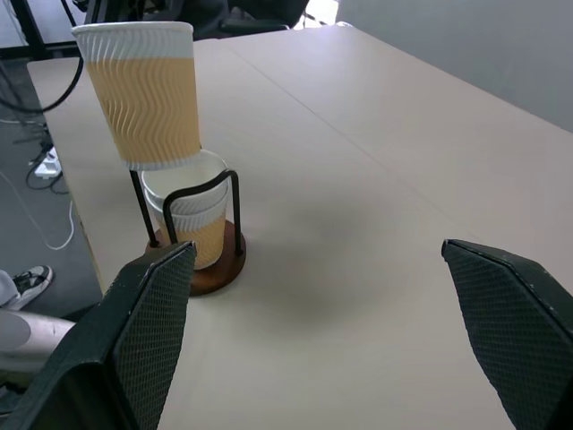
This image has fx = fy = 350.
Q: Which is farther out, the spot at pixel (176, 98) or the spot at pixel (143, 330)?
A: The spot at pixel (176, 98) is more distant.
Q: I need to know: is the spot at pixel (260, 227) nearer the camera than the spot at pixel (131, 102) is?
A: No.
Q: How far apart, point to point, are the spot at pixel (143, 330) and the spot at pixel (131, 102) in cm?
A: It comes to 19.0 cm.
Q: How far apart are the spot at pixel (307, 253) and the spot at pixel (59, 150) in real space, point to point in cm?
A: About 37.3 cm apart.
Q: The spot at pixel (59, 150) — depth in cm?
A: Its depth is about 48.3 cm.
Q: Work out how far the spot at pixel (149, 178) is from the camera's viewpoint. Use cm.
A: Depth: 28.9 cm.
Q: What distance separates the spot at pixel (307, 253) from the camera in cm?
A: 38.4 cm, roughly.
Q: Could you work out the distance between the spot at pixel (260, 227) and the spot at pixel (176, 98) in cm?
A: 20.2 cm or so.
